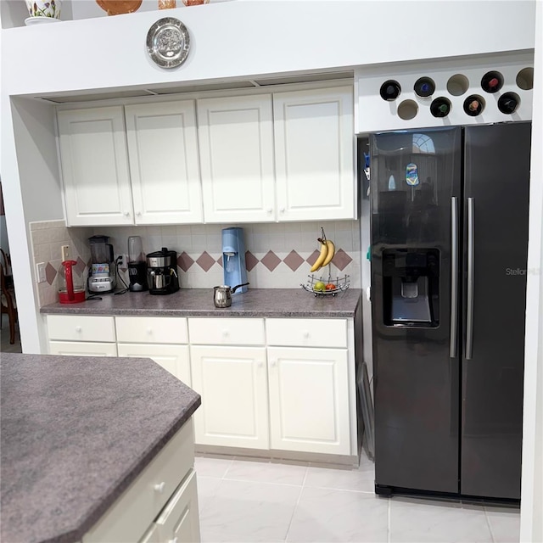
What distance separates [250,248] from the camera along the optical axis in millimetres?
3357

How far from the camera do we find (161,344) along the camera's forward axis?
2955 millimetres

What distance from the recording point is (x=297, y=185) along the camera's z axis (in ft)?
9.61

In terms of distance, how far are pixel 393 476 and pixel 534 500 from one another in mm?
1202

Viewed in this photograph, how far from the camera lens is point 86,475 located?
110 cm

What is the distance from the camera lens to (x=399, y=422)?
8.20 feet

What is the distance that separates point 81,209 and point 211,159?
949mm

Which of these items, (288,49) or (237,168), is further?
(237,168)

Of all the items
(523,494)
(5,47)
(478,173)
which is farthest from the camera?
(5,47)

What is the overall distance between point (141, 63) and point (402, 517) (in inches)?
105

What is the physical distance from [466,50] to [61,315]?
8.71 feet

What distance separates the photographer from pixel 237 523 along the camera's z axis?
241 centimetres

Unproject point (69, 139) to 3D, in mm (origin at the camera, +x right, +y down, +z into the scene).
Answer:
(-1297, -846, 3186)

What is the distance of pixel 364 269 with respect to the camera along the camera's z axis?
10.5 ft

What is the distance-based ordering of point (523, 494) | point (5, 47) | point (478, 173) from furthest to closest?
1. point (5, 47)
2. point (478, 173)
3. point (523, 494)

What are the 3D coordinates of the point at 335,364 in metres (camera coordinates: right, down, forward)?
(0.35, 0.51, 2.73)

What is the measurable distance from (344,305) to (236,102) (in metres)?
1.35

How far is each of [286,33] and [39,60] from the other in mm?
1414

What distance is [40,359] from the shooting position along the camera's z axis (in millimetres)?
1917

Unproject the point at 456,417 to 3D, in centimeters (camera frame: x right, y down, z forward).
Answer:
(90, 71, 242)

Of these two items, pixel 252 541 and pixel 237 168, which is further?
pixel 237 168

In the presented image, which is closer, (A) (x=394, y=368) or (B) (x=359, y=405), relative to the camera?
(A) (x=394, y=368)

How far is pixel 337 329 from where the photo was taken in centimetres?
269
